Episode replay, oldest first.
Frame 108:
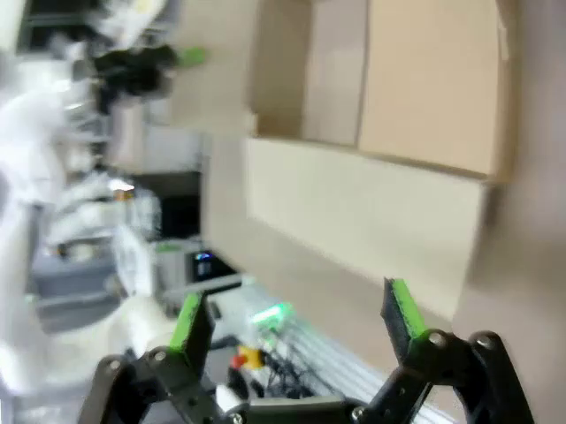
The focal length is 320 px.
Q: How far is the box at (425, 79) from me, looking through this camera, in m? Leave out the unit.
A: 0.234
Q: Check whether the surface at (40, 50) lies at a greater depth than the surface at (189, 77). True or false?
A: True.
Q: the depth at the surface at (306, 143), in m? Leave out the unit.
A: 0.388
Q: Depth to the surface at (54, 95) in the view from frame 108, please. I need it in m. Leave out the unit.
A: 0.345
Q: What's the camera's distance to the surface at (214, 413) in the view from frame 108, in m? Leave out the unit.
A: 0.076
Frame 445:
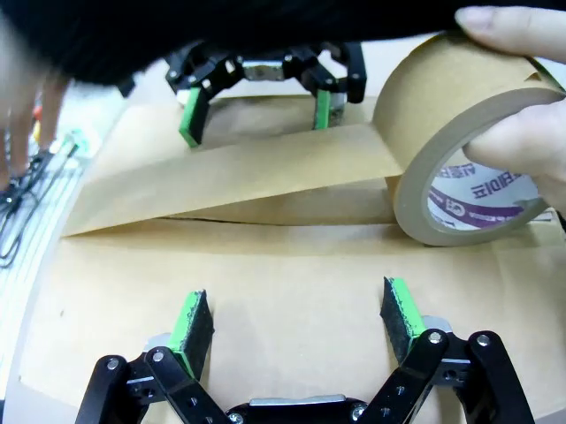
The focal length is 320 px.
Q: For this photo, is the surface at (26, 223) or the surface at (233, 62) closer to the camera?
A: surface at (233, 62)
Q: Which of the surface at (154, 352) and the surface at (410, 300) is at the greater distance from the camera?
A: surface at (410, 300)
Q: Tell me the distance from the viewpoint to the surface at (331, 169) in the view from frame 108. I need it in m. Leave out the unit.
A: 0.344
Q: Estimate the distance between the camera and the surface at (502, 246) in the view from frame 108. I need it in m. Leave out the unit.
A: 0.289
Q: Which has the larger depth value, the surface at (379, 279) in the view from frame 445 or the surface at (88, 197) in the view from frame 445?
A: surface at (88, 197) in the view from frame 445
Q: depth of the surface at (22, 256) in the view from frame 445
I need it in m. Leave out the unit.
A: 0.469
